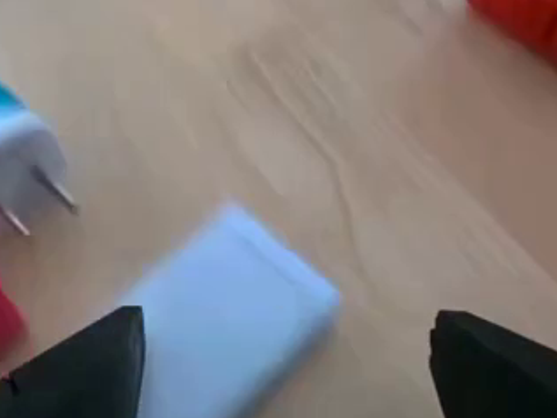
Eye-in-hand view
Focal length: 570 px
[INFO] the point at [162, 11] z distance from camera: 17.6 centimeters.
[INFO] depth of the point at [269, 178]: 14.6 centimeters.
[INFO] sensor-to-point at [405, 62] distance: 17.4 centimeters.
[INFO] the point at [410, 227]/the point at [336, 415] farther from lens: The point at [410, 227].
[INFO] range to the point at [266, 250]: 12.9 centimeters.
